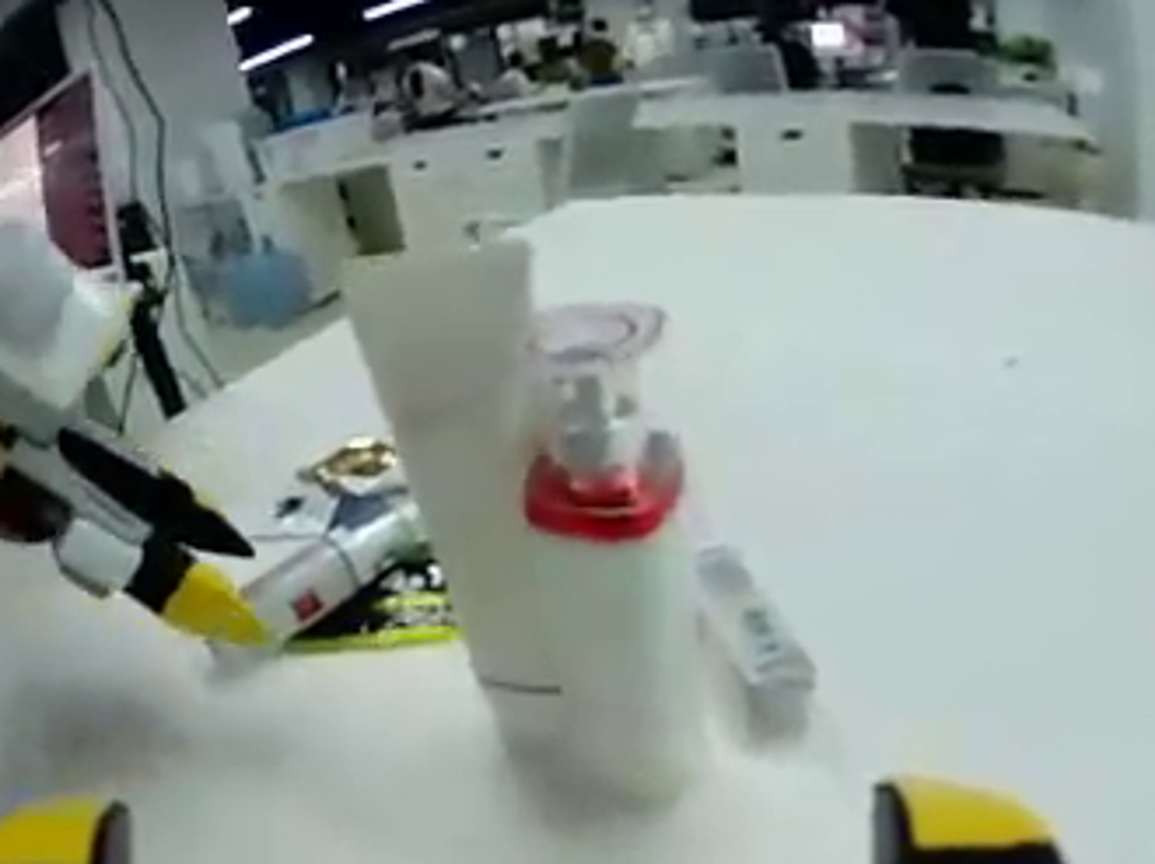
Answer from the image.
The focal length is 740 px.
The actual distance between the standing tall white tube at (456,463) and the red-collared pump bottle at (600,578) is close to 58 mm.
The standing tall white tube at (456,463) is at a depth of 218 mm.
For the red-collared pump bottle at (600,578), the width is 42 mm.
